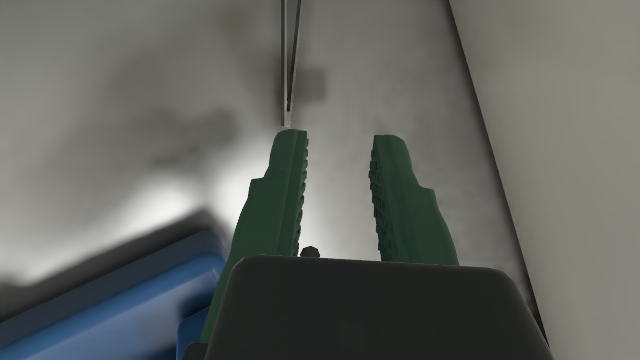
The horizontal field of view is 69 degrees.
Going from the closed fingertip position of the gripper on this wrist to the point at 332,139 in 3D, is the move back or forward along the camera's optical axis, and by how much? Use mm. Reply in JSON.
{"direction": "forward", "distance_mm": 90}

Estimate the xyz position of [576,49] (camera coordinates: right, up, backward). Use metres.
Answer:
(0.105, 0.054, -0.190)

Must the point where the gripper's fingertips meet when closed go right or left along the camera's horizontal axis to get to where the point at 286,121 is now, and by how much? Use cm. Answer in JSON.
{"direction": "left", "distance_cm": 2.4}

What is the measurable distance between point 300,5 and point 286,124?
2.37 inches

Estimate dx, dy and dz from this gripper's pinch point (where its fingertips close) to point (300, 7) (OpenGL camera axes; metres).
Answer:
(-0.017, 0.077, -0.066)

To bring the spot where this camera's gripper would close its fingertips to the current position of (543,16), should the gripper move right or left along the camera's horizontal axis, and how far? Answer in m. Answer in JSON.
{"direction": "right", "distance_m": 0.089}

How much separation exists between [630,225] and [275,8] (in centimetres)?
19.6

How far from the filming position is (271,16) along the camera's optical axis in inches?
9.38

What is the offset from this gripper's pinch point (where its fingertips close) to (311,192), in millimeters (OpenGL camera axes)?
(-12, -17, -91)

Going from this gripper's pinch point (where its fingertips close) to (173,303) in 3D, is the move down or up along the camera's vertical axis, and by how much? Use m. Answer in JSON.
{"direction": "down", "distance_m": 0.062}

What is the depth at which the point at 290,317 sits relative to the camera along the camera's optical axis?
0.043 meters

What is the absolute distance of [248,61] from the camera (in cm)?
23.9

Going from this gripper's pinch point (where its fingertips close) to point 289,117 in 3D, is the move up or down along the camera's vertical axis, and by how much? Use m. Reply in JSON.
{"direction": "up", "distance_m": 0.023}

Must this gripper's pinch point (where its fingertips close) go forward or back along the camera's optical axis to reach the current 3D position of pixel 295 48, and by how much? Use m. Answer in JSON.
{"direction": "forward", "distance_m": 0.069}

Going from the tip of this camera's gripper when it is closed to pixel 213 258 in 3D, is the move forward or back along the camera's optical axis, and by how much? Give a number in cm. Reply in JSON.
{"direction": "forward", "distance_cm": 3.4}

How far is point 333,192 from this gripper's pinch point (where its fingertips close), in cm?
9.6

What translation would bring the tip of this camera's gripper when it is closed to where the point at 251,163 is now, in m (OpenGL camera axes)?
(-0.044, -0.001, -0.079)

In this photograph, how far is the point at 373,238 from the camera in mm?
274

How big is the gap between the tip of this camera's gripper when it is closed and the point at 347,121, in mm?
94
